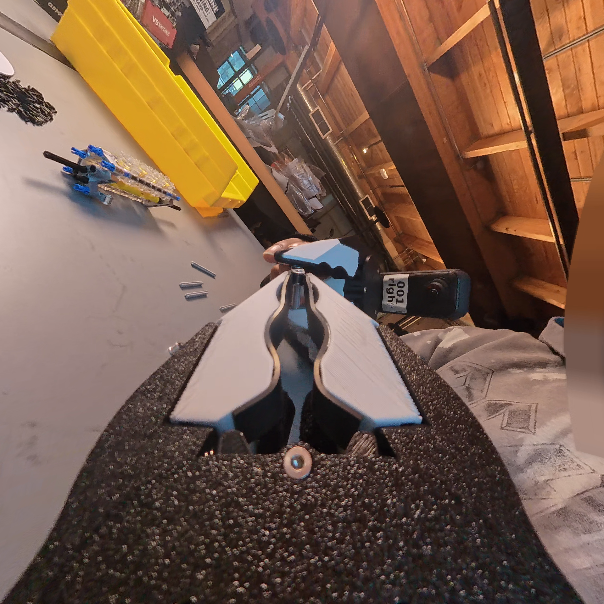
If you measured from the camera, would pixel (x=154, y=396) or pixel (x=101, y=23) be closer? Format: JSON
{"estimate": "pixel (x=154, y=396)"}

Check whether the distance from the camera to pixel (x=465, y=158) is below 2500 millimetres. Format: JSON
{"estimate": false}

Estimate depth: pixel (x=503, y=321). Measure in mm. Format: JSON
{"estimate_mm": 4820}

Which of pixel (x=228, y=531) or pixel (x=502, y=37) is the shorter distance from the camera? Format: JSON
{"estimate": "pixel (x=228, y=531)"}

